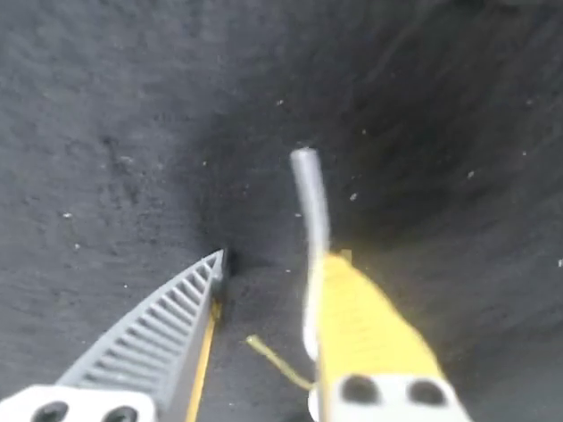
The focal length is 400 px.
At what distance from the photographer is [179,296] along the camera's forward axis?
106mm

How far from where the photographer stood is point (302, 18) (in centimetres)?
9.1

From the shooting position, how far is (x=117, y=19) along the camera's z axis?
0.09 meters

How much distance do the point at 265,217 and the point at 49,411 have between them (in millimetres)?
68

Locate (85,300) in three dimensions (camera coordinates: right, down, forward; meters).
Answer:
(-0.064, 0.029, 0.131)

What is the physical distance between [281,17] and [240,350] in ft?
0.36

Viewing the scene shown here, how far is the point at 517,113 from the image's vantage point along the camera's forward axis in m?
0.10

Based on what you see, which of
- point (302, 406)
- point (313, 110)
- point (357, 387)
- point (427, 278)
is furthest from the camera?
point (302, 406)

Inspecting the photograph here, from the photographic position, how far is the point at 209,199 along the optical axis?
4.47 inches

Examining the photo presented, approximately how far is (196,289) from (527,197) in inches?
3.81

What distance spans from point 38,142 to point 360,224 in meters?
0.09

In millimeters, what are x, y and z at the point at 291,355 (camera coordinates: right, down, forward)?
(4, 53, 150)

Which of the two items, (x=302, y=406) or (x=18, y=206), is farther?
(x=302, y=406)

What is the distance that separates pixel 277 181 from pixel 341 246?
0.098 feet

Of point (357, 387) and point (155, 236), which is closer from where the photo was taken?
point (357, 387)

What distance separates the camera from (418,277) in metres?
0.13

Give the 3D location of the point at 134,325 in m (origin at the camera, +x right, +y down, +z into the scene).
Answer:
(-0.035, 0.027, 0.095)

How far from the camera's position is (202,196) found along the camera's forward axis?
0.11m

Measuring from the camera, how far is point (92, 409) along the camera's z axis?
6.9 cm

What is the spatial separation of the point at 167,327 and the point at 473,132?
91 millimetres

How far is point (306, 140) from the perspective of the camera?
10.6 cm

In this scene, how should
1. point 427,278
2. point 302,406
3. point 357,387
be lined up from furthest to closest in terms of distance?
1. point 302,406
2. point 427,278
3. point 357,387
